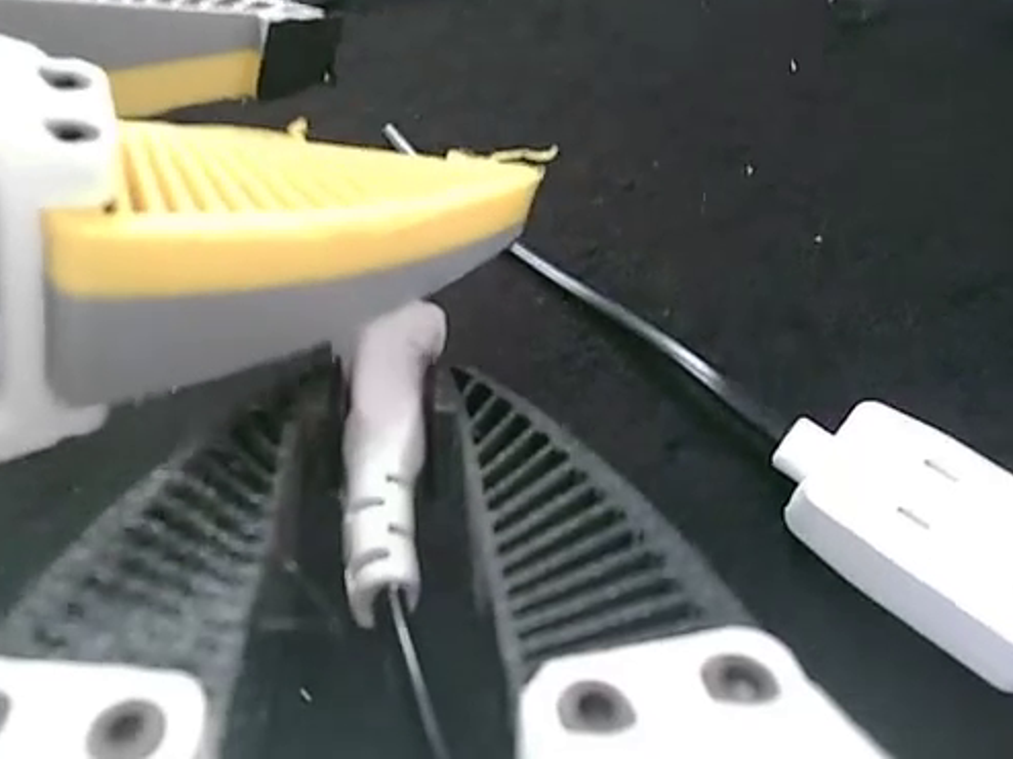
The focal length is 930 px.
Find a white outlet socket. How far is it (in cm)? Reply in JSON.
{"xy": [946, 540], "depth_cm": 16.3}
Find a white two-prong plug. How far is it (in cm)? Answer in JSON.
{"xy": [384, 474], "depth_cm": 11.5}
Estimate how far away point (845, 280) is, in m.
0.219
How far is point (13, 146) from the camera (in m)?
0.082
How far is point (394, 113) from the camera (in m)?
0.266
